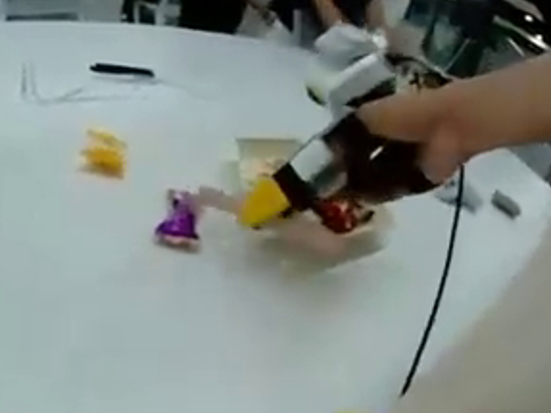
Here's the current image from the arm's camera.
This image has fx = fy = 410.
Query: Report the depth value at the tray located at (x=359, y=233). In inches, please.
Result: 19.6
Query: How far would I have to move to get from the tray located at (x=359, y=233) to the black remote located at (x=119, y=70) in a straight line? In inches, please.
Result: 19.6
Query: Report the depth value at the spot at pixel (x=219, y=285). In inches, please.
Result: 13.4
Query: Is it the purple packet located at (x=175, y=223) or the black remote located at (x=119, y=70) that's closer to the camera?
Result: purple packet
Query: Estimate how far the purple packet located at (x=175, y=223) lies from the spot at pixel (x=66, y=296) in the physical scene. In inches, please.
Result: 4.9
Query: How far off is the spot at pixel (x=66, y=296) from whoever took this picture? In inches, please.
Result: 10.5
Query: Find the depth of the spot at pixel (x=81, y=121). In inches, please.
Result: 19.4
